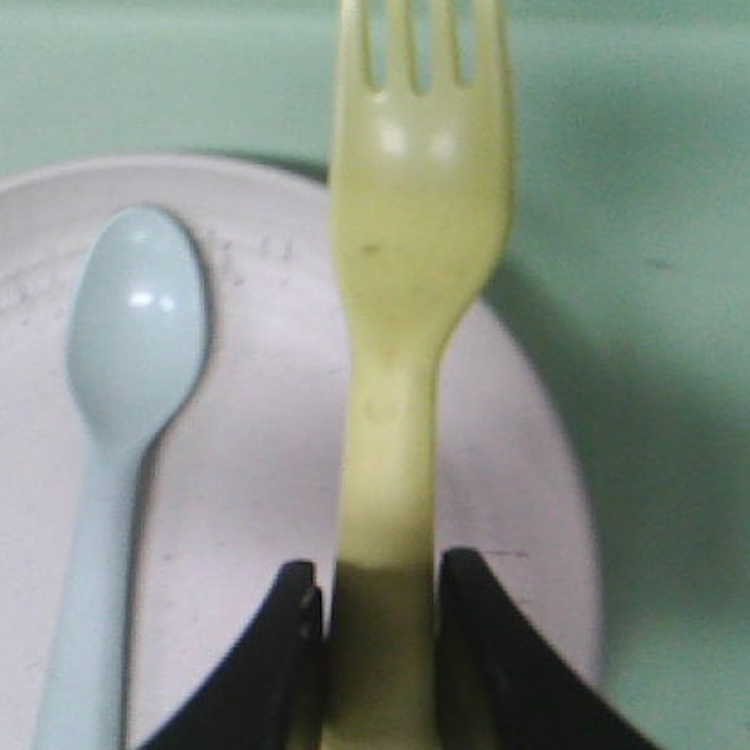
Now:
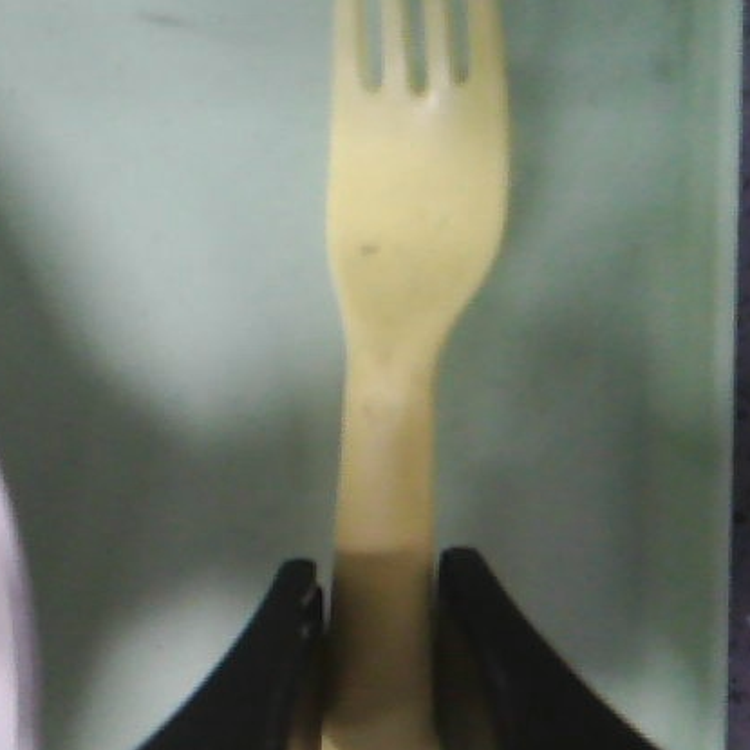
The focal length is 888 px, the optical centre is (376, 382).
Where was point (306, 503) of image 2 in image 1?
[731, 578]
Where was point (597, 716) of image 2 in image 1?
on the gripper
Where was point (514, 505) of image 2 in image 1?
out of view
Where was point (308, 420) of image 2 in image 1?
[734, 519]
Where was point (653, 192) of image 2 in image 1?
out of view
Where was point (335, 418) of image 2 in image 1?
out of view
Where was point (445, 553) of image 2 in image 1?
on the gripper
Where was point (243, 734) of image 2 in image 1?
on the gripper
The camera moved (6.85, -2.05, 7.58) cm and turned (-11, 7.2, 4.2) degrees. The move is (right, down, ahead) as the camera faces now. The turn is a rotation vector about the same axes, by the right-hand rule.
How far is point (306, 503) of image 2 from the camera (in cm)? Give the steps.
In image 1: (731, 578)
Lens distortion: small
Corrected for the turn = (731, 578) rotated by (11, -7.2, -4.2) degrees = (608, 379)
Parallax in x = 608 - 306 = 302 px
Pixels from centre = 608 - 376 = 232 px
Depth = (focal length · move right - pixels from centre · move ahead) / parallax = (888 · 6.85 - 232 · 7.58) / 302 = (6082.8 - 1758.56) / 302 = 4324.24 / 302 = 14.3 cm
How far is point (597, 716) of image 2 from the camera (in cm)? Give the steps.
In image 1: it moves with the camera, so can't triangulate
Depth ≈ 7.6 cm
